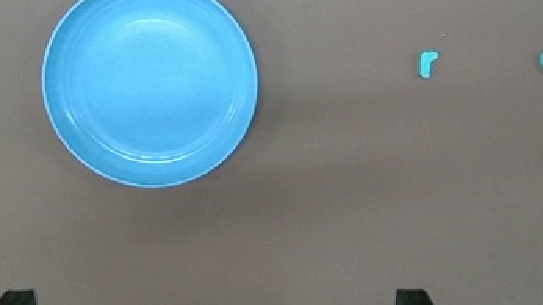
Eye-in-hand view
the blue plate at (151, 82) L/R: Left
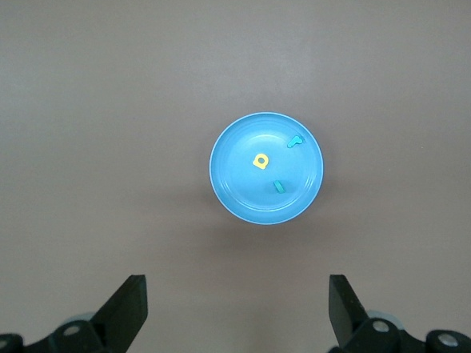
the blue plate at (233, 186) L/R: Left
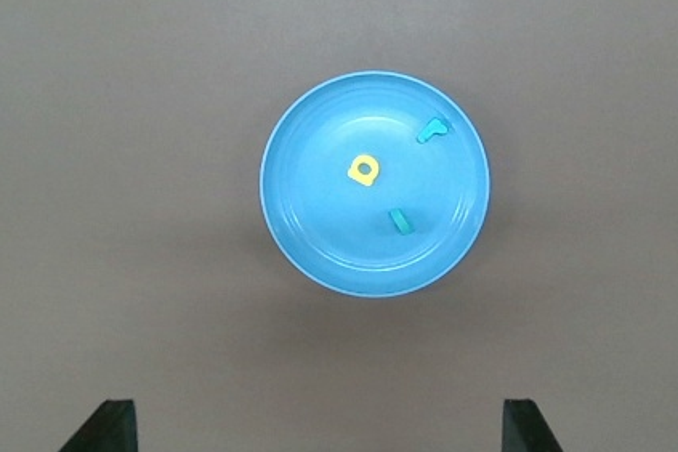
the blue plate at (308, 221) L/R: Left
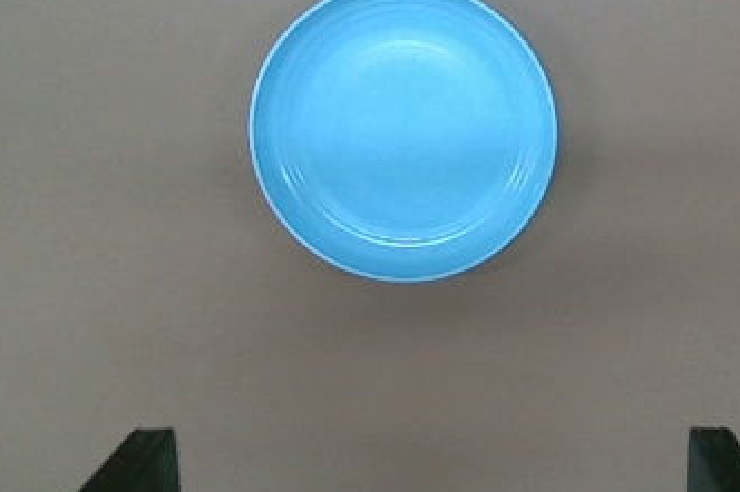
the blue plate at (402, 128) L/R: Left
